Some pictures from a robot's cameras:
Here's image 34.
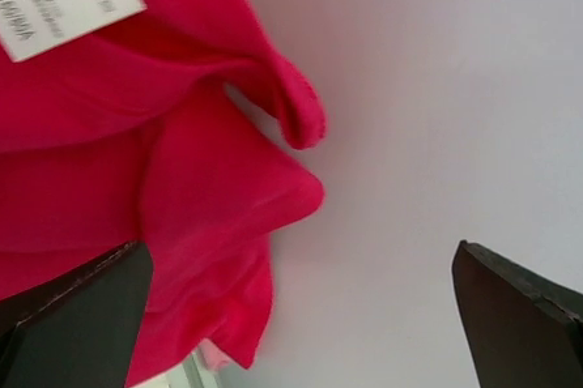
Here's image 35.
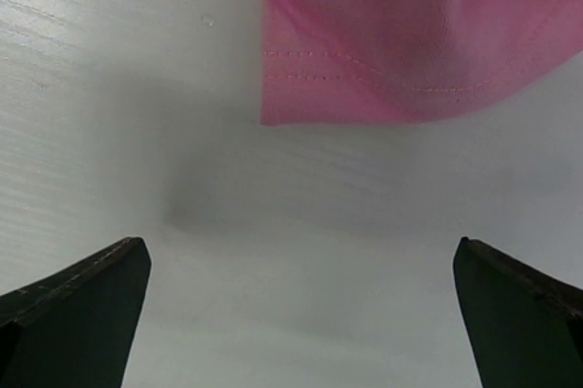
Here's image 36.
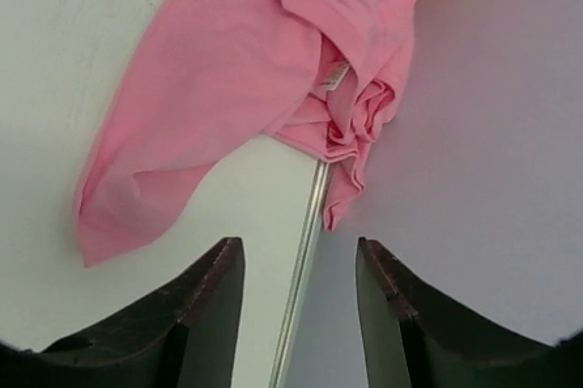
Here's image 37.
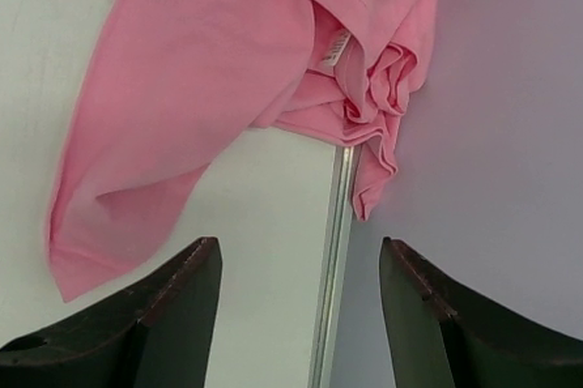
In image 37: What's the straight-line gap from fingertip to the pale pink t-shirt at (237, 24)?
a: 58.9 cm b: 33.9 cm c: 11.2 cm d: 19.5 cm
d
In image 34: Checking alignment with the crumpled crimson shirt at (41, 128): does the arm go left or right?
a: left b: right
a
